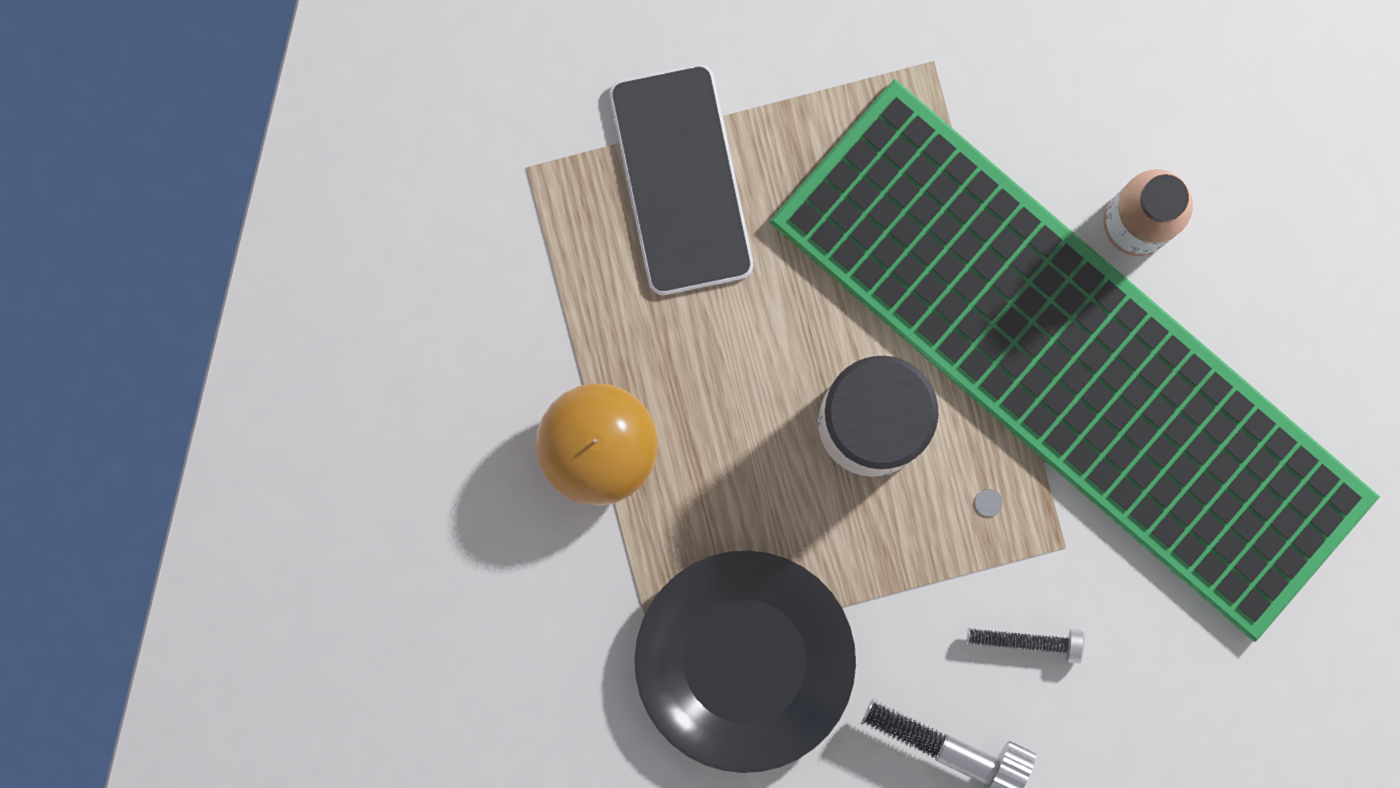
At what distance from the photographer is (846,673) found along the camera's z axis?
2.24m

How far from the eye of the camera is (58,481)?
3.09m

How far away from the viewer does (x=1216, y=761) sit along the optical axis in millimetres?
2255

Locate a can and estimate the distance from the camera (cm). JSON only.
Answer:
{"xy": [878, 416], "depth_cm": 215.8}

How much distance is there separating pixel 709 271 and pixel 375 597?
31.6cm

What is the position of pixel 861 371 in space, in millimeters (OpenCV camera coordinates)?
(105, -15, 2160)

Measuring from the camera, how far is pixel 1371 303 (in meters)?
2.28

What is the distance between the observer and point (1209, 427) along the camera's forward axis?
88.67 inches

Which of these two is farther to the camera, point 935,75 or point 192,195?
point 192,195

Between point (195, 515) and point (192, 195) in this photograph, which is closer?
point (195, 515)

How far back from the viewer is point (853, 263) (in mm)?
2258

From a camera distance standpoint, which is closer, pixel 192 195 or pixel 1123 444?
pixel 1123 444

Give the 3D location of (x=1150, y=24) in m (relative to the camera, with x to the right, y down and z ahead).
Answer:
(0.309, -0.254, 2.290)

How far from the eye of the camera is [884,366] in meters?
2.16

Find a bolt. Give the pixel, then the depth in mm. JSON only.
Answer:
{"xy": [955, 750], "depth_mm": 2221}

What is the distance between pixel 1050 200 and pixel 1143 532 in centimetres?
23.5

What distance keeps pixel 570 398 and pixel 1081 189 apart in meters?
0.38

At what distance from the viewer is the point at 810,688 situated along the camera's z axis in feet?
7.37

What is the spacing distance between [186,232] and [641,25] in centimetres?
93.8
